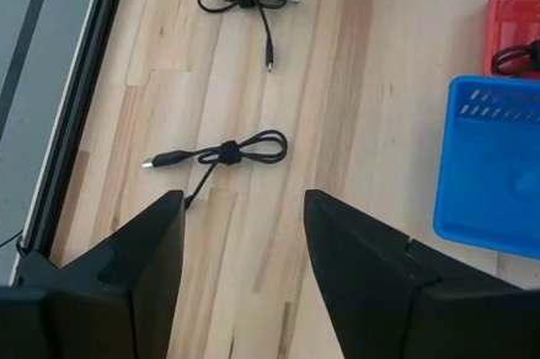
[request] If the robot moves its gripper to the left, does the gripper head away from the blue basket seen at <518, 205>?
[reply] Yes.
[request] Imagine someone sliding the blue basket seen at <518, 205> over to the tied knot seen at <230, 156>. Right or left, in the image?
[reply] Left.
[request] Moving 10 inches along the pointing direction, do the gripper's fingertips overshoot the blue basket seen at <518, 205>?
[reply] Yes.
